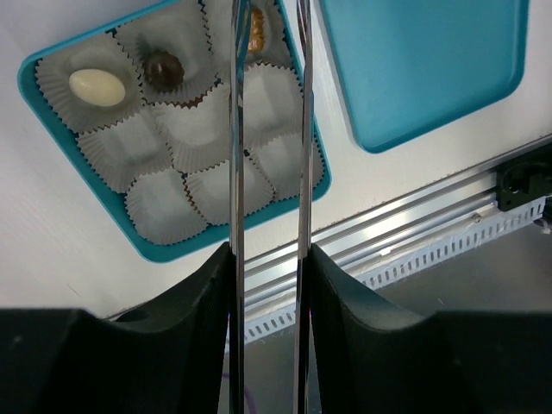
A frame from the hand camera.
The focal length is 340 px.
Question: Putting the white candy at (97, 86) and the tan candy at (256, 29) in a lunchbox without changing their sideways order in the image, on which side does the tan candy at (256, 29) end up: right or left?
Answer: right

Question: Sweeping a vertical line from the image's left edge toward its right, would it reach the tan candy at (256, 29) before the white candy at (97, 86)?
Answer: no

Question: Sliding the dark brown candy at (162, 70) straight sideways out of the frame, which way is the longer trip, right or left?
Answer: right

